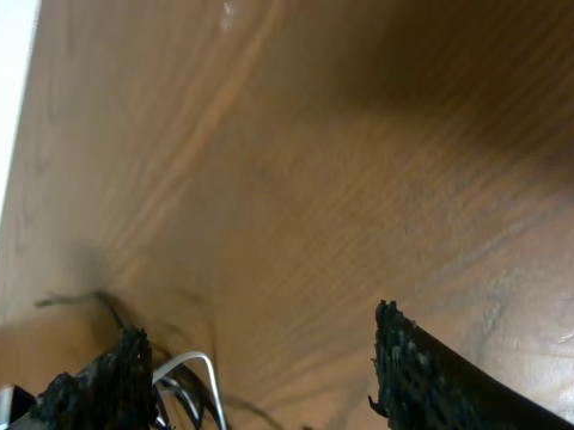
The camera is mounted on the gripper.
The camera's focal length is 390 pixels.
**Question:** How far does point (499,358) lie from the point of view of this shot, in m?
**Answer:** 0.172 m.

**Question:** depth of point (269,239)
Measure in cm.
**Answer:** 24.6 cm.

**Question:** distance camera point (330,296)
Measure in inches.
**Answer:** 8.8 in.

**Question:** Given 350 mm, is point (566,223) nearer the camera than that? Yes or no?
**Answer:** Yes.

